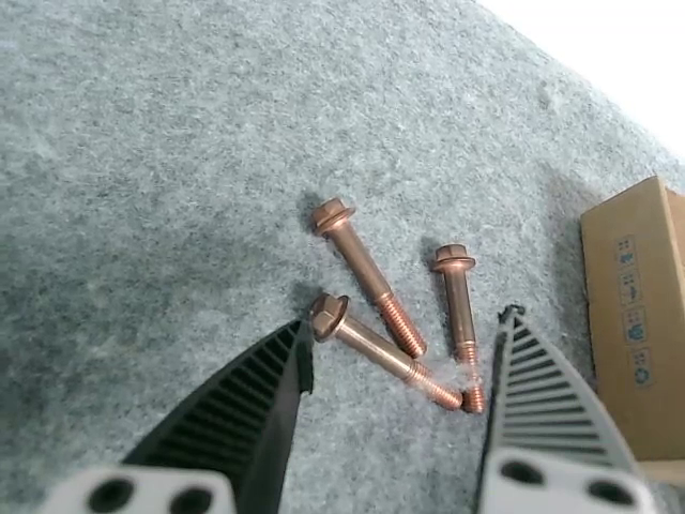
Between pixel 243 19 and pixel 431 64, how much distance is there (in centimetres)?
13.5

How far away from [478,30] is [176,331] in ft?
1.13

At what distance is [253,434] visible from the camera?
0.09 metres

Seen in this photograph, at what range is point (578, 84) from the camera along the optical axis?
42.9 cm

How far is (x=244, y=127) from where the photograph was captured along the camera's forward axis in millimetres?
230

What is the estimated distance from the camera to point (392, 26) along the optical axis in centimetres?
33.3

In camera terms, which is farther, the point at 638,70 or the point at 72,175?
the point at 638,70

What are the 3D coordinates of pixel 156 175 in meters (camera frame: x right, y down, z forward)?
(-0.076, -0.033, 0.197)

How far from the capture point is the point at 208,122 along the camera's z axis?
0.727ft

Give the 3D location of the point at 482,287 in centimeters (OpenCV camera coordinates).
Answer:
(7.4, 1.6, 25.8)

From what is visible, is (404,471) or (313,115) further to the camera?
(313,115)

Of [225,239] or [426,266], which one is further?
[426,266]

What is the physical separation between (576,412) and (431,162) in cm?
21.3

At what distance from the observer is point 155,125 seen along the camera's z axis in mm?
208

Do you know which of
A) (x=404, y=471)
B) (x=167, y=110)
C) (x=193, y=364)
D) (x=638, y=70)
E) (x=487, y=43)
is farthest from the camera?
(x=638, y=70)

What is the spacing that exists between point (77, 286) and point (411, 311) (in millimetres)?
139

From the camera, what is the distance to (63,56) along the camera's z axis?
202 millimetres

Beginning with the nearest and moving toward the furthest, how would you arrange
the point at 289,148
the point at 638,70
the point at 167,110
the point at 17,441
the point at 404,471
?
the point at 17,441 < the point at 404,471 < the point at 167,110 < the point at 289,148 < the point at 638,70

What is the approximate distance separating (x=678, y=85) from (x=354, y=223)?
0.37m

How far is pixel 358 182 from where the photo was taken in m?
0.25

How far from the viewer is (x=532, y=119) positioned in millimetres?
365

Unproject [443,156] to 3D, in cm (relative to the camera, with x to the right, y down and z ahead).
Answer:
(6.1, -6.1, 29.4)

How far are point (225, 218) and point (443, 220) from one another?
124mm
